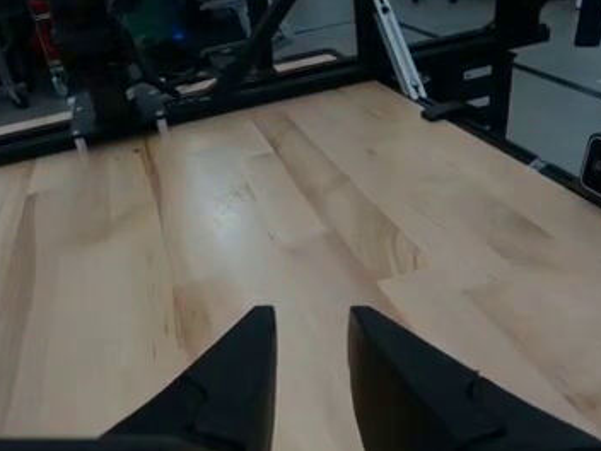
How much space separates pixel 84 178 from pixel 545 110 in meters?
2.898

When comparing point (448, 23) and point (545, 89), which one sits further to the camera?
point (448, 23)

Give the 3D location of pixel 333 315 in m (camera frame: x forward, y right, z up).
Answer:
(0.370, 0.022, -0.060)

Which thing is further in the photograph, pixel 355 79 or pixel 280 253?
pixel 355 79

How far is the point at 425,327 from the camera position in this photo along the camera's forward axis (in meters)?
0.351

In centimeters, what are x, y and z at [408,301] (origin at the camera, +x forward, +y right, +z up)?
(37.5, 7.2, -5.1)

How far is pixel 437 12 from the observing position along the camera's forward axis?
464.1 centimetres

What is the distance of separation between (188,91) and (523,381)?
0.631m

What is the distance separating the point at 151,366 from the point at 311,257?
0.151m

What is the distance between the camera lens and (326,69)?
2.717 ft

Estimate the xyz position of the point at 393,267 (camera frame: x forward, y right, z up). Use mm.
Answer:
(410, 68, -31)

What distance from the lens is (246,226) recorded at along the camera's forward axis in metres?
0.485

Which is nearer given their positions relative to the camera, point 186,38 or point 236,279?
point 236,279

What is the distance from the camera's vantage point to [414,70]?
0.746m

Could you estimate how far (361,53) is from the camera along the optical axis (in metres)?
0.805

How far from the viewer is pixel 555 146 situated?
2633mm

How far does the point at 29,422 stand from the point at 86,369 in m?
0.046

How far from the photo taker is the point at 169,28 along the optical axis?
10.535ft

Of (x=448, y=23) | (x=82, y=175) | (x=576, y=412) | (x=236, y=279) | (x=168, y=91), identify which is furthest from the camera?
(x=448, y=23)

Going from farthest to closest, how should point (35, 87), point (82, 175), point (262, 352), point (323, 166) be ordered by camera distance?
point (35, 87), point (82, 175), point (323, 166), point (262, 352)

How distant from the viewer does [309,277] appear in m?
0.410

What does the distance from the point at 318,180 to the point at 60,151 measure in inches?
14.65

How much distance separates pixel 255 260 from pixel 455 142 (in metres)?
0.274
